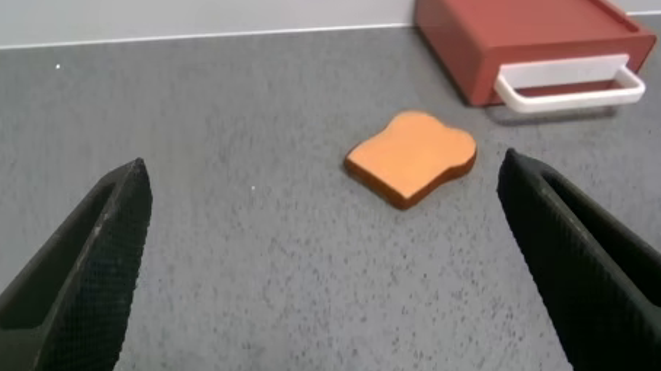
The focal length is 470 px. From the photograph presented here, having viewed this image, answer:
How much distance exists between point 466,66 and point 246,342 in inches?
15.54

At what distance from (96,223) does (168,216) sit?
0.342 metres

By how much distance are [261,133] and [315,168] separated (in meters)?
0.082

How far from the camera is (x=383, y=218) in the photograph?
438 mm

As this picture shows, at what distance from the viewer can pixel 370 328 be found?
0.359 meters

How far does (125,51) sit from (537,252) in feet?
2.190

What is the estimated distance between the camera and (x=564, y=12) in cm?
59.1

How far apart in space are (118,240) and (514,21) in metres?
0.571

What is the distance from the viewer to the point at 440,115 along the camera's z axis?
554mm

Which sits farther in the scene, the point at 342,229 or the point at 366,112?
the point at 366,112

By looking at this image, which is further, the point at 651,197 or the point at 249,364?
the point at 651,197

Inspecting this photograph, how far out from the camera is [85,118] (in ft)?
1.743

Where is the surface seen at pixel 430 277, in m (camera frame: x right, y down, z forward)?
(0.081, 0.076, 0.396)

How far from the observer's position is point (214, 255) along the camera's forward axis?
398mm

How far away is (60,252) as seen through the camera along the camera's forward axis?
9.3cm

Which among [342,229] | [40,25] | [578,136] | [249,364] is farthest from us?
[40,25]

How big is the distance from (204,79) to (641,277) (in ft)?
1.889

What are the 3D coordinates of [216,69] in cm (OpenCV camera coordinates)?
(-15.3, -15.5, 61.7)

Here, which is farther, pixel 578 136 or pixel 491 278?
pixel 578 136

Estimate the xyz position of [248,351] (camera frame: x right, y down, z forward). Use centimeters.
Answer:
(-6.0, 12.1, 33.9)

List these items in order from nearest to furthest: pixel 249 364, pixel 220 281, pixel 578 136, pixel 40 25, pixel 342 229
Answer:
1. pixel 249 364
2. pixel 220 281
3. pixel 342 229
4. pixel 578 136
5. pixel 40 25

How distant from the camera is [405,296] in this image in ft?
1.251

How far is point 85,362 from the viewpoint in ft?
0.281
